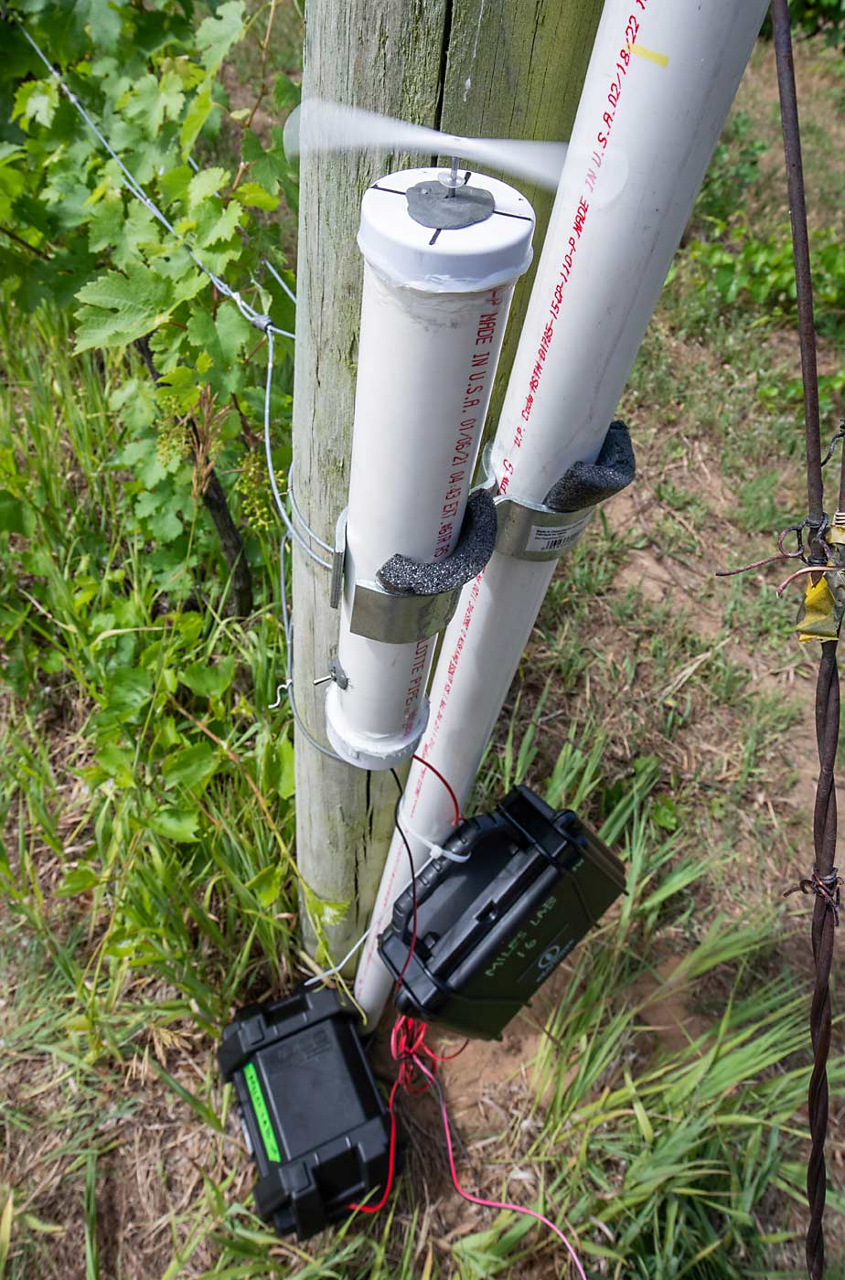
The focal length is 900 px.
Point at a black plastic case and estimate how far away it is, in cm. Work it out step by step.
Pixel: (499, 914)
Opposite edges: (410, 1011), (582, 822)
Span in the image = √((582 − 410)² + (1011 − 822)²) = 256 px
Physical span ≈ 19.7 cm
Distance = focal length × physical span / span in the image = 900 × 19.7 / 256 = 69.3 cm
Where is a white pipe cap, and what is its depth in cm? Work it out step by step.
Pixel: (444, 247)
Opposite edges: (358, 229), (530, 247)
Span in the image = √((530 − 358)² + (247 − 229)²) = 173 px
Physical span ≈ 7.1 cm
Distance = focal length × physical span / span in the image = 900 × 7.1 / 173 = 36.9 cm
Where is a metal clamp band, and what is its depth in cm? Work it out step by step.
Pixel: (419, 580)
Opposite edges: (349, 623), (495, 535)
Span in the image = √((495 − 349)² + (623 − 535)²) = 170 px
Physical span ≈ 9.2 cm
Distance = focal length × physical span / span in the image = 900 × 9.2 / 170 = 48.7 cm
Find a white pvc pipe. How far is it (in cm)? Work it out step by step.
Pixel: (418, 431)
Opposite edges: (367, 763), (474, 179)
Span in the image = √((474 − 367)² + (763 − 179)²) = 594 px
Physical span ≈ 27.2 cm
Distance = focal length × physical span / span in the image = 900 × 27.2 / 594 = 41.2 cm
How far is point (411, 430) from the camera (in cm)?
41.8
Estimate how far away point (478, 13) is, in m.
0.406
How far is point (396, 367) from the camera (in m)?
0.402
